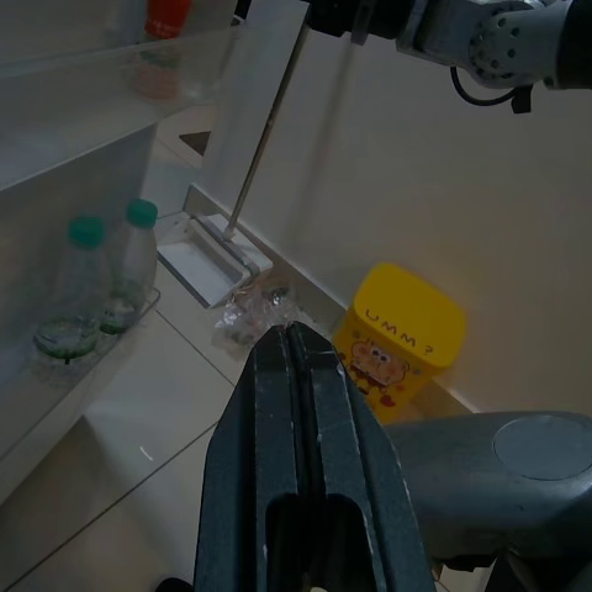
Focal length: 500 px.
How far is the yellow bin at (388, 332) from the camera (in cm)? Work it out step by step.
Physical span ≈ 18.5 cm
Endpoints: (355, 297), (431, 377)
Span in pixels = √((431 − 355)² + (377 − 297)²) = 110 px
Distance from the camera = focal length × physical span / span in pixels = 500 × 18.5 / 110 = 84.1 cm
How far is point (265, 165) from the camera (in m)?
1.003
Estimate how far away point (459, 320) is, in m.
0.898
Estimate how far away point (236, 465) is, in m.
0.070
